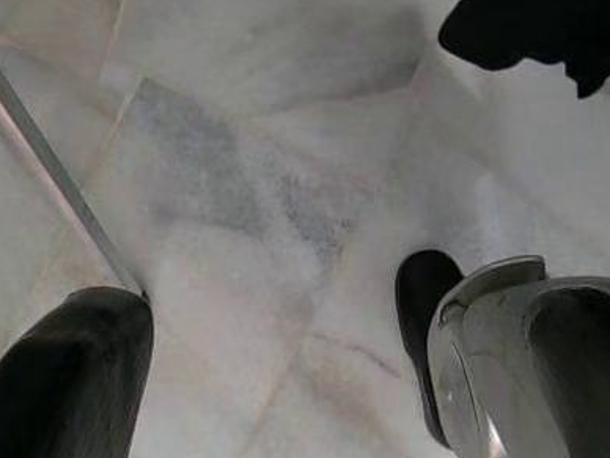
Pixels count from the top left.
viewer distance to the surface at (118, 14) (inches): 26
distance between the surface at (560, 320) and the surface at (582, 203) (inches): 22
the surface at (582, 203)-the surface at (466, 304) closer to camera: surface at (466, 304)
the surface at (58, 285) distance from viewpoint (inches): 25
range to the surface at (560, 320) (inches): 4
